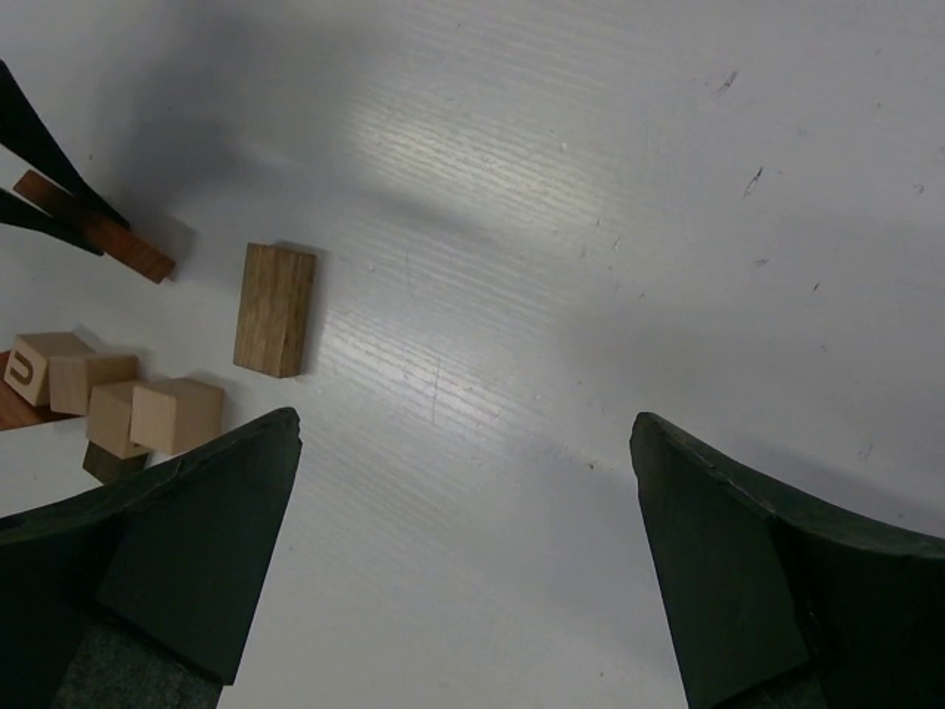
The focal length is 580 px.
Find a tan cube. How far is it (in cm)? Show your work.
Pixel: (110, 406)
Edge pixels: (109, 384), (120, 458)
Span in the image = √((120 - 109)² + (458 - 384)²) = 75 px
True span ≈ 3.8 cm
Distance = focal length · true span / span in the image = 580 · 3.8 / 75 = 29.4 cm
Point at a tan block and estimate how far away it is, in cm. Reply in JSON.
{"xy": [27, 368], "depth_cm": 31.1}
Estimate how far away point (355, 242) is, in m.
0.264
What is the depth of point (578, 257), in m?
0.228
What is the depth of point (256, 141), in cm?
27.9
